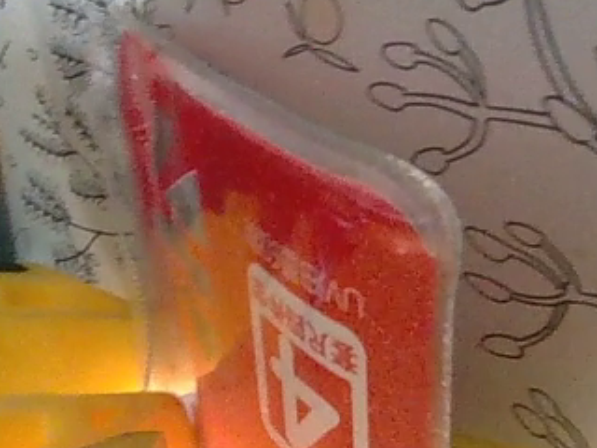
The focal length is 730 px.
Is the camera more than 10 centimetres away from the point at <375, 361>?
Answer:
No.
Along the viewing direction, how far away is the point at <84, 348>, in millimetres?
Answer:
140 millimetres.
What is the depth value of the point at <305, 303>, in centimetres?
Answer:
8.6 centimetres.
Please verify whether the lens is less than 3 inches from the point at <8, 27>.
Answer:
No.
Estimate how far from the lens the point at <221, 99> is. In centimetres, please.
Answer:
9.8 centimetres.
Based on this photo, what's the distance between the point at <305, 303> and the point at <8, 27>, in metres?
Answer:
0.106 metres.
